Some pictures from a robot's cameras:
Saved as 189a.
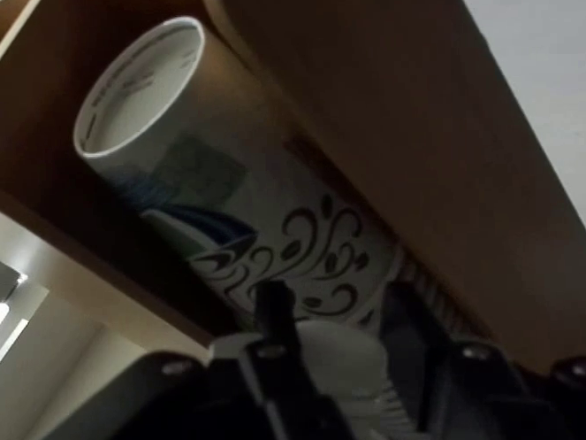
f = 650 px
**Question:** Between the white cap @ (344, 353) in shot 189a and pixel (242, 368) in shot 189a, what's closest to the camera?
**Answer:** pixel (242, 368) in shot 189a

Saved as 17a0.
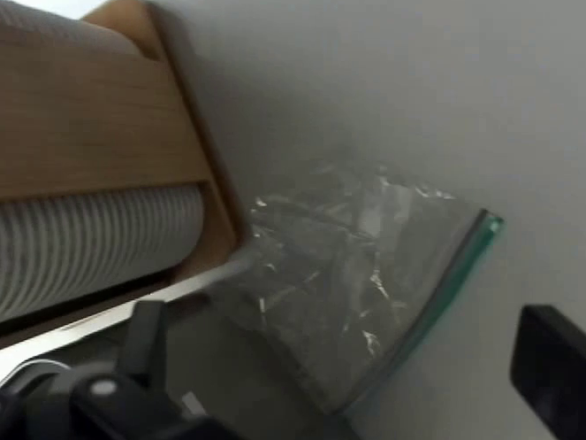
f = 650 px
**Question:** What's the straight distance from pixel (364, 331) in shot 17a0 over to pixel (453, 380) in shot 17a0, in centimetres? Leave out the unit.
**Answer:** 6.8

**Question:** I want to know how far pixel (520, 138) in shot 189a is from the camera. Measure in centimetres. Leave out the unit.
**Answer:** 31.0

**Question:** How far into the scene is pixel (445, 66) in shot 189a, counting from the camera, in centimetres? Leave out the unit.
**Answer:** 26.3

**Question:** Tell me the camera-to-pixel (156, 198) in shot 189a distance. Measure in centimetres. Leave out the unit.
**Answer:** 21.3

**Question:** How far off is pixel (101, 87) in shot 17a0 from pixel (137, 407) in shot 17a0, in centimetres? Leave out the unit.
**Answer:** 31.8

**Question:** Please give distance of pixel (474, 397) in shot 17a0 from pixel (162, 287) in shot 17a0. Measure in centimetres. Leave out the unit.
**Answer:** 23.2

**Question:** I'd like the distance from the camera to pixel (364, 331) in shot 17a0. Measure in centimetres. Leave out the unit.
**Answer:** 46.9

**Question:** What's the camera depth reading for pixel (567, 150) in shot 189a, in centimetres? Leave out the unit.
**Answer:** 66.2

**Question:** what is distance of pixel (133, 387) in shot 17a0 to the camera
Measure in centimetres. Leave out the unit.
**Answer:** 11.2

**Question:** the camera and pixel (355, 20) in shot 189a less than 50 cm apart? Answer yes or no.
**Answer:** Yes

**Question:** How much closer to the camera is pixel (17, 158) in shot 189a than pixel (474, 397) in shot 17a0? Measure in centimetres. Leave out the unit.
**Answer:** 22.3

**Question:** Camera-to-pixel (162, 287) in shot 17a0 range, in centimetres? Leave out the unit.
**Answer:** 47.2

